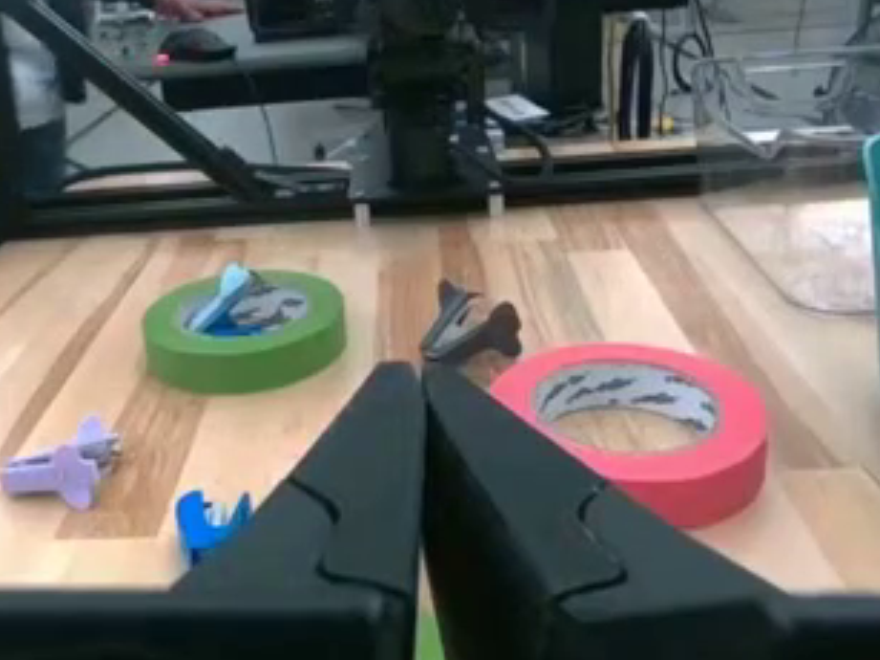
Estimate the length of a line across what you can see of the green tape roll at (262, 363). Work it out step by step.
Actual span ≈ 10.9 cm
Edge pixels: (148, 346), (341, 322)
Apparent span = √((341 - 148)² + (346 - 322)²) = 194 px
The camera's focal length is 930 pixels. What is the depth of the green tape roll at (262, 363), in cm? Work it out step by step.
Distance = focal length · actual span / apparent span = 930 · 10.9 / 194 = 52.3 cm
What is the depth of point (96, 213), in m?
0.79
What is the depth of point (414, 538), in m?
0.07
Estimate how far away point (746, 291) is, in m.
0.56
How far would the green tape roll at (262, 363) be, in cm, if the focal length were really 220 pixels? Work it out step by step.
Distance = focal length · actual span / apparent span = 220 · 10.9 / 194 = 12.4 cm
